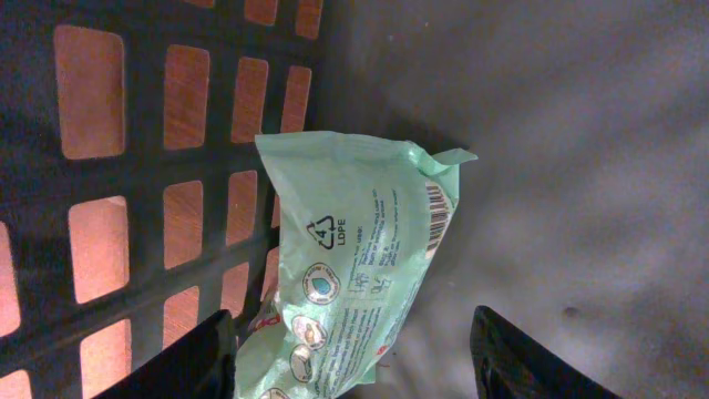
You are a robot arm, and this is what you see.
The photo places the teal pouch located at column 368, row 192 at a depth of 10.7 cm.
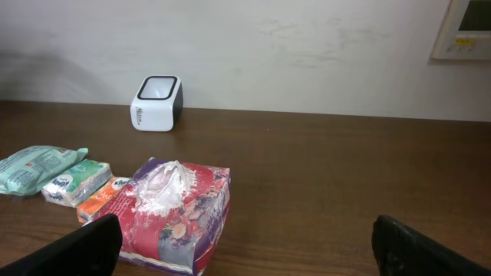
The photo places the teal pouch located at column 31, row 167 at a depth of 34.5 cm.
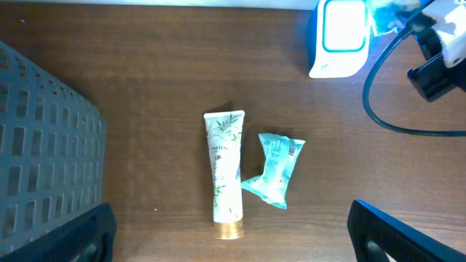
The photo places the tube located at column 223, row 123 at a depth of 41.2 cm.
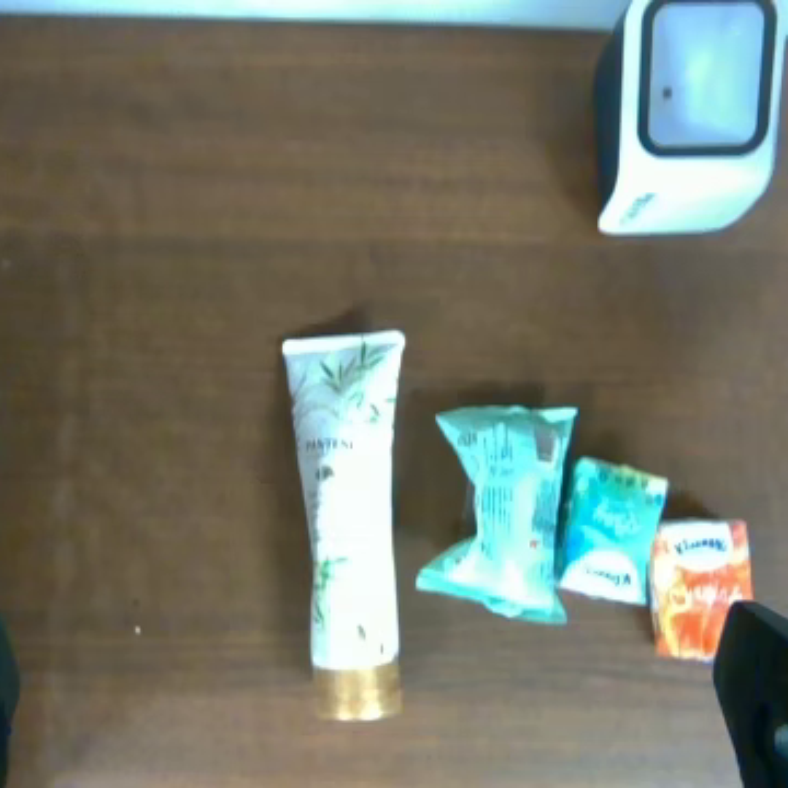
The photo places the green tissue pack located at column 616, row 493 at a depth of 40.4 cm.
